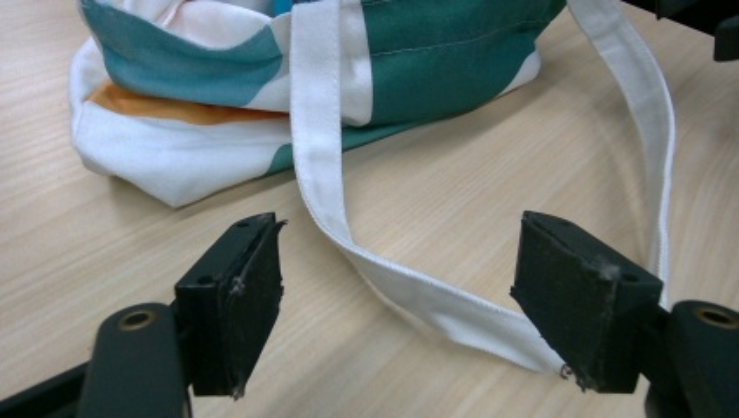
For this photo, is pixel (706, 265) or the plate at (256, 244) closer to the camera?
Not found
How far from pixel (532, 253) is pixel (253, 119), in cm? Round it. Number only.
17
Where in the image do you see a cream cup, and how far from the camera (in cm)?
Not found
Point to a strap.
(419, 291)
